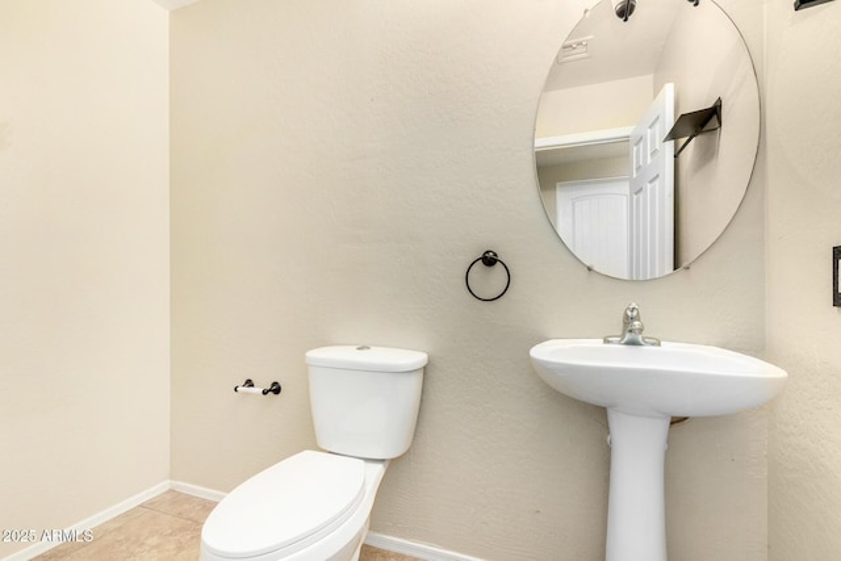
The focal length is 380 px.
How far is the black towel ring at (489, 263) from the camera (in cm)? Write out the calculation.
Endpoints: (487, 249), (487, 302)
Physical span ≈ 18.1 cm
Span in the image = 302 - 249 = 53 px
Distance from the camera = focal length * physical span / span in the image = 380 * 18.1 / 53 = 129.8 cm
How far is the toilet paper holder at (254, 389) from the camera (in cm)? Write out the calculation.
Endpoints: (234, 386), (281, 390)
Physical span ≈ 19.7 cm
Span in the image = sqrt((281 - 234)^2 + (390 - 386)^2) = 47 px
Distance from the camera = focal length * physical span / span in the image = 380 * 19.7 / 47 = 159.3 cm
